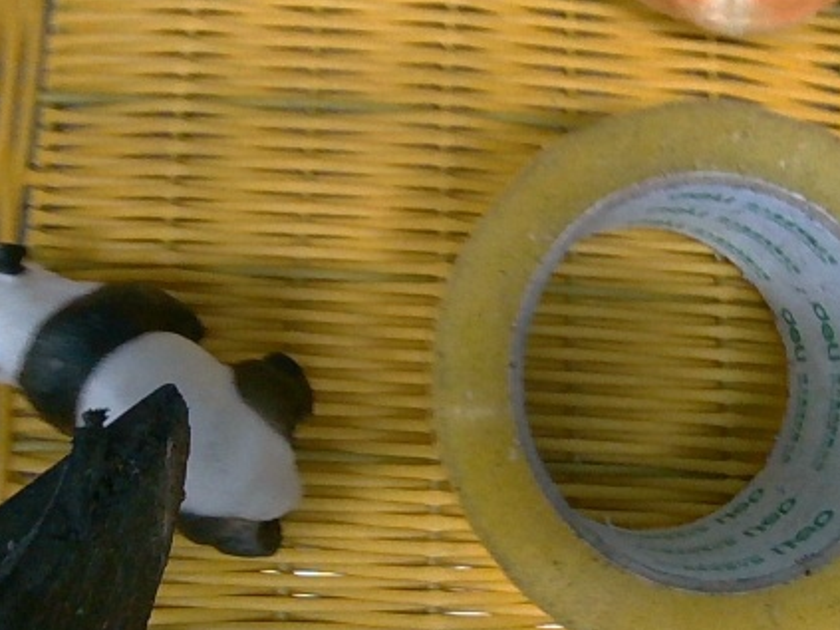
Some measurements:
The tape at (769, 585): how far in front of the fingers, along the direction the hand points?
1.9 cm.
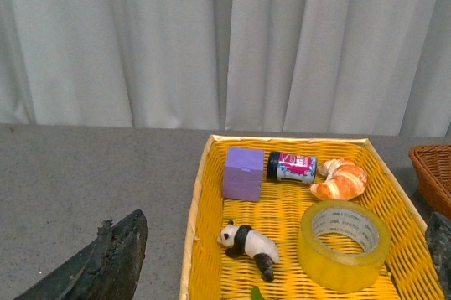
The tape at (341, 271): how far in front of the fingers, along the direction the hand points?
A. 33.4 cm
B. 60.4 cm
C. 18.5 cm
C. 18.5 cm
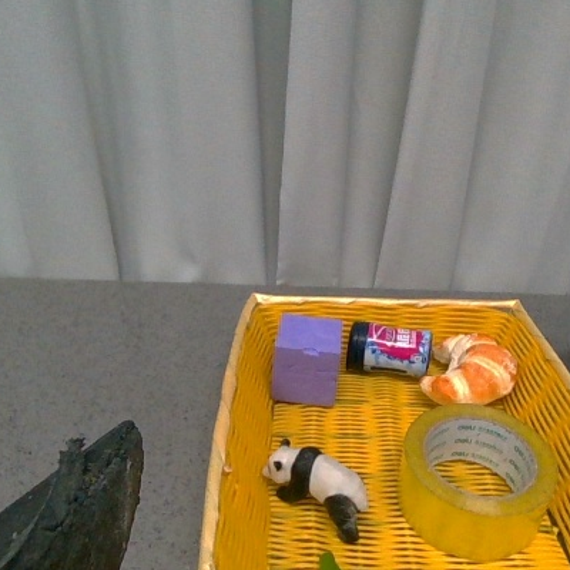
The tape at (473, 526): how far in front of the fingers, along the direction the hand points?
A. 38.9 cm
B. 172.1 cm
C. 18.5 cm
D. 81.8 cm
C. 18.5 cm
